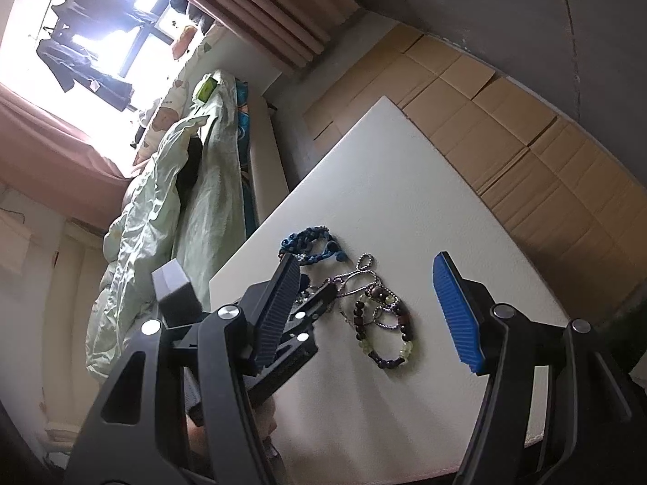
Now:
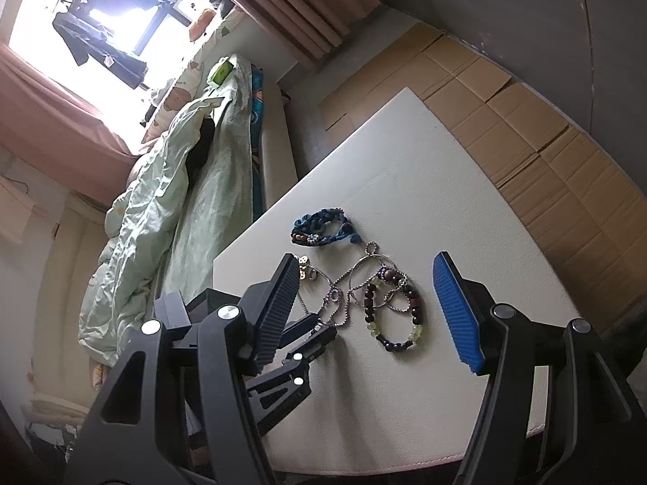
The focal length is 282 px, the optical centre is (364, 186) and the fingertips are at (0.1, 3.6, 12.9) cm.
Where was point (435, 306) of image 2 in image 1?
[425, 320]
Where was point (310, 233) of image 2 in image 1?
[297, 253]
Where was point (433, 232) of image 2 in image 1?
[410, 243]
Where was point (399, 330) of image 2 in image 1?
[389, 347]
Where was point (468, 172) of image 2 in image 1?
[447, 180]
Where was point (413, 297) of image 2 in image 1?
[401, 314]
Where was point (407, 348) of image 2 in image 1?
[400, 365]
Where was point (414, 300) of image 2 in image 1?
[402, 317]
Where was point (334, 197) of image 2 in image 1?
[318, 214]
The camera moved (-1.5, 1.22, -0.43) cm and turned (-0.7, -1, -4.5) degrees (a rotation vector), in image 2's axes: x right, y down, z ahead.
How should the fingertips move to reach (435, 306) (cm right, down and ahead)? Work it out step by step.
Match in image 1: (425, 320)
Lens distortion: too large to triangulate
Depth ≈ 20.3 cm
Right of the camera ≈ 5.6 cm
Down from the camera ≈ 9.5 cm
Offset = (right, down, depth) - fingertips = (5.6, 9.5, 20.3) - (0.1, 3.6, 12.9) = (5.5, 5.9, 7.4) cm
Would closing now pinch that exact spot? no
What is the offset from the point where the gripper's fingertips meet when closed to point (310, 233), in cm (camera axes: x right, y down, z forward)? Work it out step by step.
Match in image 1: (297, 253)
Lens distortion: too large to triangulate
Depth ≈ 31.3 cm
Right of the camera ≈ -6.1 cm
Down from the camera ≈ 5.4 cm
Offset = (right, down, depth) - fingertips = (-6.1, 5.4, 31.3) - (0.1, 3.6, 12.9) = (-6.2, 1.8, 18.4) cm
Would closing now pinch that exact spot? no
